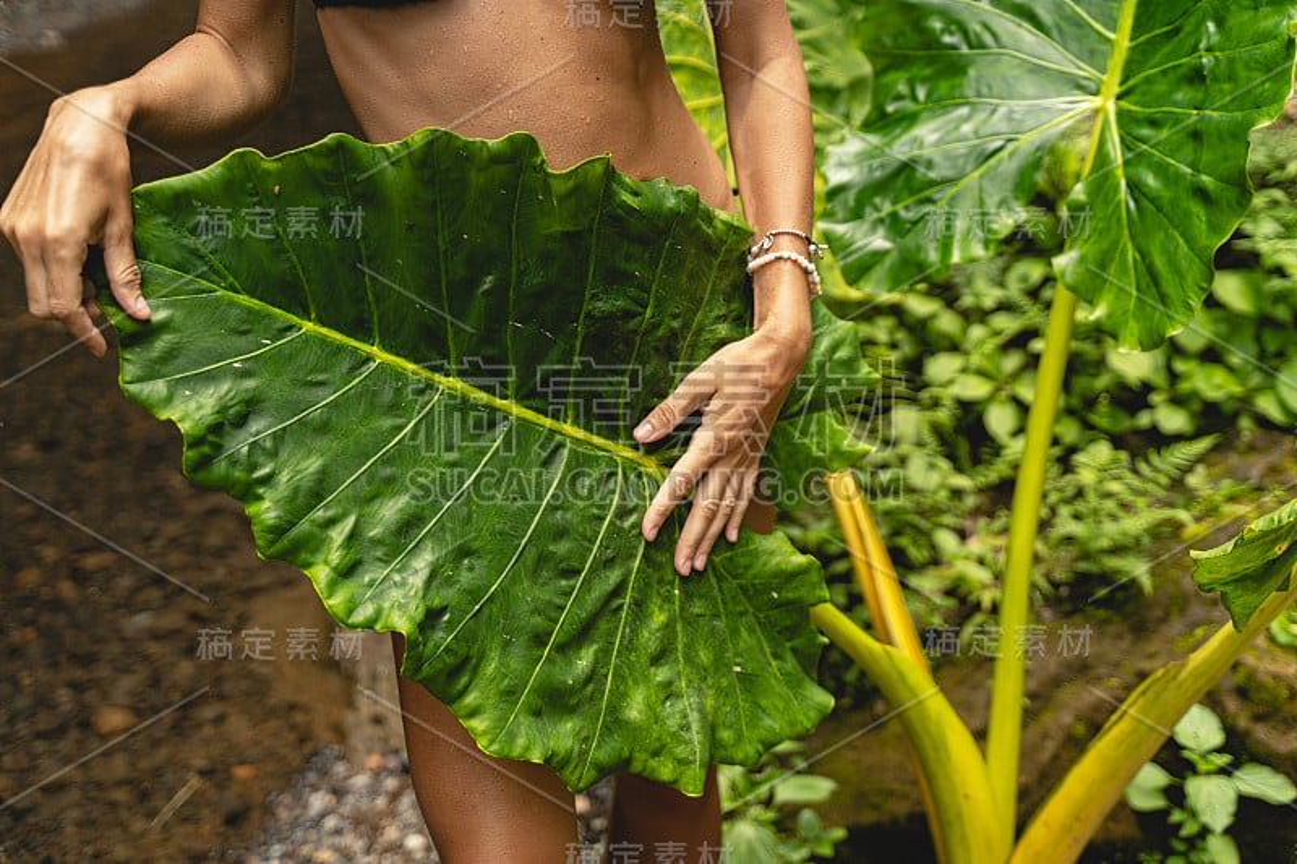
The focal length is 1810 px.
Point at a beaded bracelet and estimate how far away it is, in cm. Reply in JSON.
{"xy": [791, 232], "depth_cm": 131.1}
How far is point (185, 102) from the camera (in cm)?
113.3
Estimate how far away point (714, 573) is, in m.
1.296
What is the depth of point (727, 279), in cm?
130.3
